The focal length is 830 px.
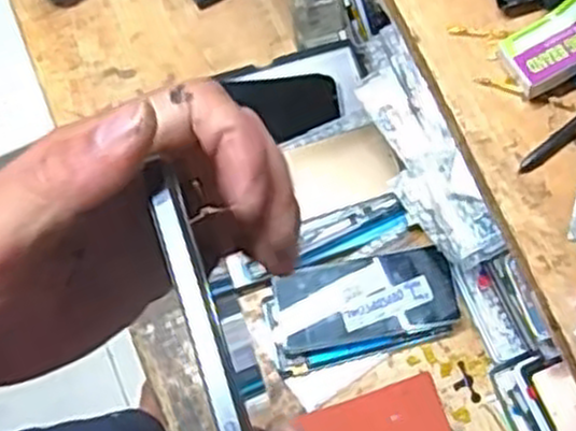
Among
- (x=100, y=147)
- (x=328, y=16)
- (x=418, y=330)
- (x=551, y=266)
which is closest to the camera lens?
(x=100, y=147)

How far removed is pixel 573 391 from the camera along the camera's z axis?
64.6 centimetres

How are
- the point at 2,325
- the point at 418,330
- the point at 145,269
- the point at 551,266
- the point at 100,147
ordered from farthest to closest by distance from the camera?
the point at 418,330 → the point at 551,266 → the point at 145,269 → the point at 2,325 → the point at 100,147

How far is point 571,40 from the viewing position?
0.354 metres

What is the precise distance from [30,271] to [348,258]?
0.508 meters

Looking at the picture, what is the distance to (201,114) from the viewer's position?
0.265 m

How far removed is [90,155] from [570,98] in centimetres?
22.1

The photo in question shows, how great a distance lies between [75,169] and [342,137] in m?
0.547

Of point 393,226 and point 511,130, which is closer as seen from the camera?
point 511,130

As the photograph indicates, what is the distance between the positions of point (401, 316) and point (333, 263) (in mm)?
81

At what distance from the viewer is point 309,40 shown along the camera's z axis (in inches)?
32.12

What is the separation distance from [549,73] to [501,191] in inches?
2.23

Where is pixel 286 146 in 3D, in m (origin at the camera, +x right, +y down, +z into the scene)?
(0.000, -0.063, 0.771)

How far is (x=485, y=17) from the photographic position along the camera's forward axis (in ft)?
1.244

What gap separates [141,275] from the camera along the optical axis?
30.6 centimetres

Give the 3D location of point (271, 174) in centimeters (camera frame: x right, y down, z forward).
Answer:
(-0.5, -1.3, 27.2)

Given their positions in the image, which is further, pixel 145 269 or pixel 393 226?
pixel 393 226

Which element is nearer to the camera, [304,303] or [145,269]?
[145,269]

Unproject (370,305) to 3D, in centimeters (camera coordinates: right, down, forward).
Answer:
(7.2, 7.8, 71.7)

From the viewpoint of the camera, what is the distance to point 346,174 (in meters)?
0.757

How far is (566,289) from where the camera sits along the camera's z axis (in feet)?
1.092

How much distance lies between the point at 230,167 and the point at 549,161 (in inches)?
6.39

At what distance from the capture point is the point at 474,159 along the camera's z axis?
361mm
